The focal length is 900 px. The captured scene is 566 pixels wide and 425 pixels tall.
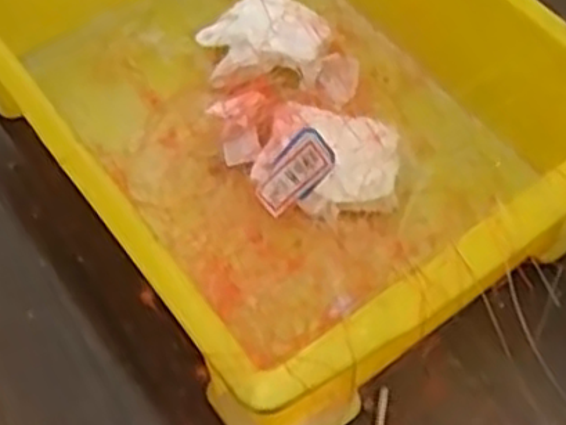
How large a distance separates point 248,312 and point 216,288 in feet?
0.049

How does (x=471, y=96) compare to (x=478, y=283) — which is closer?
(x=478, y=283)

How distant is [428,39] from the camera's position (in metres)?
0.352

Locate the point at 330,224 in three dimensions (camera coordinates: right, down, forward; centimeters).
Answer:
(1.9, 0.5, 35.4)

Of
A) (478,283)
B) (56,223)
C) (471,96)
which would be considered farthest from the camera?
(56,223)

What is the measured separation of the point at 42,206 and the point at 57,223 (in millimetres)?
12

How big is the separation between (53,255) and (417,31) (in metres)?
0.170

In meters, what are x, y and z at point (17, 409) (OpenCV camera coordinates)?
(-0.092, 0.068, 0.328)

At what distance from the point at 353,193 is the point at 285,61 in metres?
0.070

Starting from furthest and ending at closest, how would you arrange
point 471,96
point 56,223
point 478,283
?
point 56,223 > point 471,96 > point 478,283

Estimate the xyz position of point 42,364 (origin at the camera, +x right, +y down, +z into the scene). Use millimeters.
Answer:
(-86, 54, 336)

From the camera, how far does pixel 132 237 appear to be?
0.280 metres

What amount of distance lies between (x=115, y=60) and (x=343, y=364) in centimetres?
21.2

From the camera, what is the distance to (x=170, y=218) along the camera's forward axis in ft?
1.210

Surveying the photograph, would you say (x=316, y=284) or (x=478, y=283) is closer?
(x=478, y=283)

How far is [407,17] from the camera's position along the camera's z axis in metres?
0.358

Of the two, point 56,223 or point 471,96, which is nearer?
point 471,96

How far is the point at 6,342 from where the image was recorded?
0.339 m

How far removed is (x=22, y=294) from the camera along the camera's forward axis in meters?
0.350

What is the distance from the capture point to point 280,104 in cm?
37.2

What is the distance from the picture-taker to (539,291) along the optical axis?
0.343 metres

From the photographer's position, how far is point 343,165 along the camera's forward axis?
0.354 m
